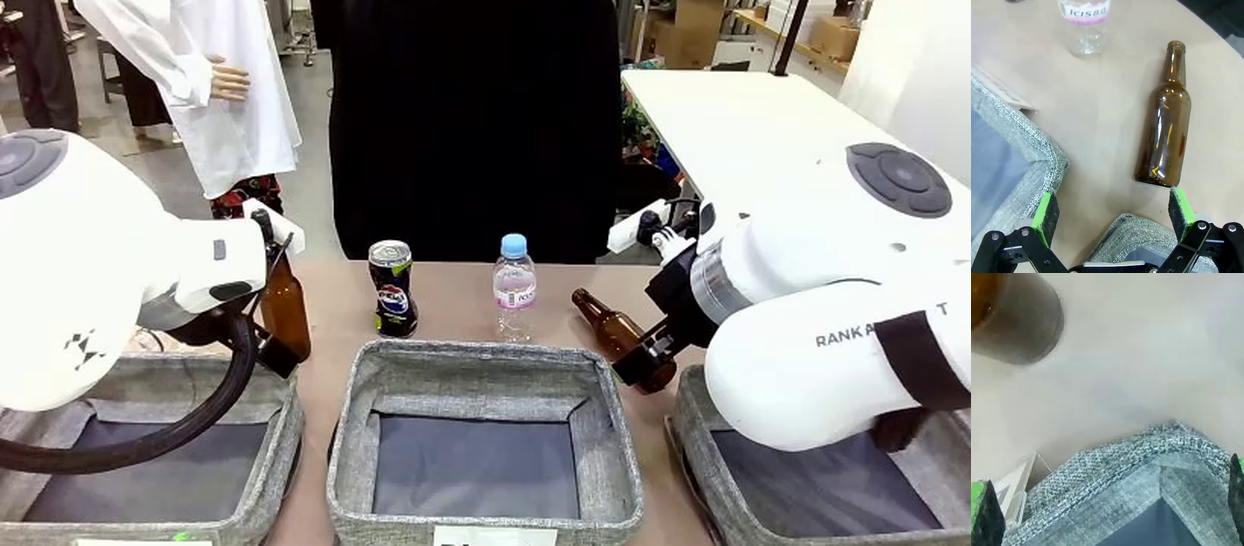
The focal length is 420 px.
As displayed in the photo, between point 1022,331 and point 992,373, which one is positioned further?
point 992,373

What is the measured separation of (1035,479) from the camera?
9.81 inches

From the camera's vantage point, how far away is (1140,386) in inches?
9.60

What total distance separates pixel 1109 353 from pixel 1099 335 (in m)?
0.013

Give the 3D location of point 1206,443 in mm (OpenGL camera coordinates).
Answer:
(40, -14, -166)

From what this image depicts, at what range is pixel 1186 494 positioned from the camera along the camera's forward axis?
0.761 ft

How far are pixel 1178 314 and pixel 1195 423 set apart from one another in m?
0.064

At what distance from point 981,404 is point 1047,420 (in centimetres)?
4.3

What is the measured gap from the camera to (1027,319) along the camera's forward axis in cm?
18.9

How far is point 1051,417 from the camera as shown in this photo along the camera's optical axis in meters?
0.250

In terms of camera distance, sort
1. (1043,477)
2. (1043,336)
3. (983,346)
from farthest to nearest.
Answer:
(1043,477)
(1043,336)
(983,346)

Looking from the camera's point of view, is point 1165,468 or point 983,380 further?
point 983,380

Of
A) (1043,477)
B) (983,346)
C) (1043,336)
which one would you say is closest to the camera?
(983,346)

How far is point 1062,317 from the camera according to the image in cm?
24.8

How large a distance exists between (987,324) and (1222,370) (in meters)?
0.139

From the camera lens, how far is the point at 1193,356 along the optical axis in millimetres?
240

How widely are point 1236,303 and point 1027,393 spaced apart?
0.136 metres

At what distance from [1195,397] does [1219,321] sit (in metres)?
0.047

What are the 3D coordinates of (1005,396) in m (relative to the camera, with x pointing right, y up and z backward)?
(-0.063, 0.007, -0.254)

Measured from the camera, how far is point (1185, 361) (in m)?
0.240

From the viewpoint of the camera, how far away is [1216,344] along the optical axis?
23.8cm

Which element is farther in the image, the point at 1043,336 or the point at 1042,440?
the point at 1042,440

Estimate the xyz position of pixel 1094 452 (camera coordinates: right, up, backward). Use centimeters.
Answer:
(-0.7, -2.4, -23.8)
